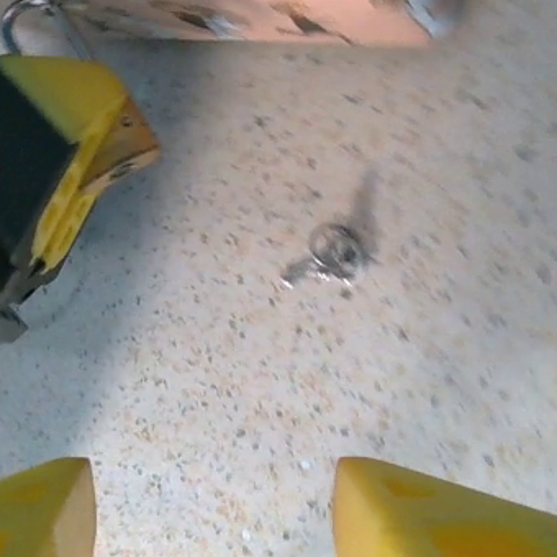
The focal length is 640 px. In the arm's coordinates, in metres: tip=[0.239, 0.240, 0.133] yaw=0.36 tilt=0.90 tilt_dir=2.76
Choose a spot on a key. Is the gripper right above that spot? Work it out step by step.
Key: pixel (333, 251)
Going straight down, the gripper lands at: (506, 401)
Gap right in the image ≈ -0.054 m
Gap up in the image ≈ 0.046 m
Image right, in the arm's axes = (cos(yaw), sin(yaw)) = (cos(0.36), sin(0.36)) = (0.936, 0.352)
Image up, in the arm's axes = (-sin(yaw), cos(yaw)) = (-0.352, 0.936)
Move = gap right × image right + gap up × image up = -0.054 × (0.936, 0.352) + 0.046 × (-0.352, 0.936) = (-0.067, 0.024) m
Target = tip + move = (0.239, 0.240) + (-0.067, 0.024) = (0.172, 0.264) m
Length of the move = √((-0.067)² + 0.024²) = 0.071 m
Lined up (within 0.02 m)? 0.071 ≥ 0.02, so no
